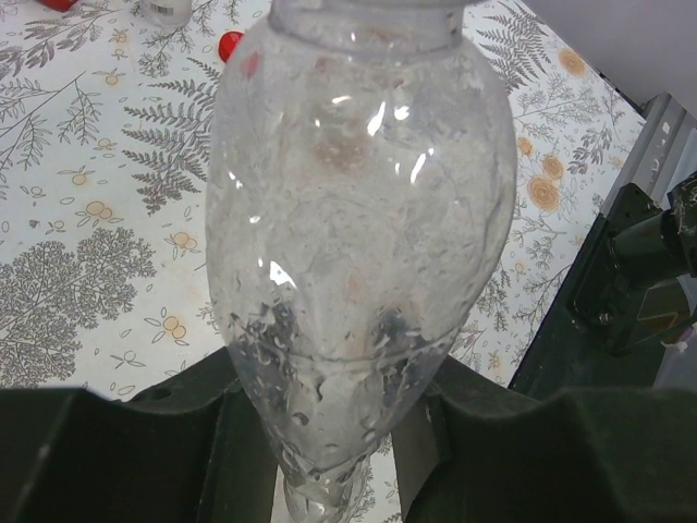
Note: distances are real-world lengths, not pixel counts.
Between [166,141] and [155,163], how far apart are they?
22mm

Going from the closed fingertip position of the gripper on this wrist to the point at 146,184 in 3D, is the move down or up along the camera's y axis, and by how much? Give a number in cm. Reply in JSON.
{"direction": "up", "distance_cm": 7.6}

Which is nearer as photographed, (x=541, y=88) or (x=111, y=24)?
(x=111, y=24)

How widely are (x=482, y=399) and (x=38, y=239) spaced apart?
30.1cm

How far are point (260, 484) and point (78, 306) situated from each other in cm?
22.7

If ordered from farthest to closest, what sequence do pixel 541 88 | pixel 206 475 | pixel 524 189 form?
pixel 541 88, pixel 524 189, pixel 206 475

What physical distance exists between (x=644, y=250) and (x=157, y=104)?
0.452 m

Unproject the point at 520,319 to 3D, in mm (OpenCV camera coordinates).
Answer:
(160, 48, 379)

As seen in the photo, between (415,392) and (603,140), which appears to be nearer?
(415,392)

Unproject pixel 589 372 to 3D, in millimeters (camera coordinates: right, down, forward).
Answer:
(228, 97, 386)

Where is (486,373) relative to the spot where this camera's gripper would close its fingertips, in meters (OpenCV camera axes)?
(0.122, 0.071, 0.201)

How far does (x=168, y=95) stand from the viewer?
33.5 cm

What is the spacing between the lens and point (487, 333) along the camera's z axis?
1.190ft

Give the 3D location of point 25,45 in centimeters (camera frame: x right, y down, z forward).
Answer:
(-23.1, -16.2, 31.1)

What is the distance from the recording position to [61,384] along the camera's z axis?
0.254 metres

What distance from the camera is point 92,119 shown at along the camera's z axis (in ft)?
1.015

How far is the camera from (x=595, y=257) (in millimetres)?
426

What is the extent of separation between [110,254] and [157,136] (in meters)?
0.099

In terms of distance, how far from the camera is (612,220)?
452 millimetres

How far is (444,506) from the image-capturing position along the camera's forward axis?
0.067 m

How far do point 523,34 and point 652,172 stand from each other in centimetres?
23.0

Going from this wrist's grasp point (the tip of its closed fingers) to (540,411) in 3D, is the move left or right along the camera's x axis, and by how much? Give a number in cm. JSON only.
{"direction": "right", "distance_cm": 1.9}

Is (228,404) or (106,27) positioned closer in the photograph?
(228,404)

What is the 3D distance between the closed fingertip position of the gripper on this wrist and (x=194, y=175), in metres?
0.221

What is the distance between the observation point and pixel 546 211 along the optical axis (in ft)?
1.414

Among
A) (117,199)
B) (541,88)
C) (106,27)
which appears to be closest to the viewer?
(117,199)

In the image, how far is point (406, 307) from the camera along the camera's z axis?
58mm
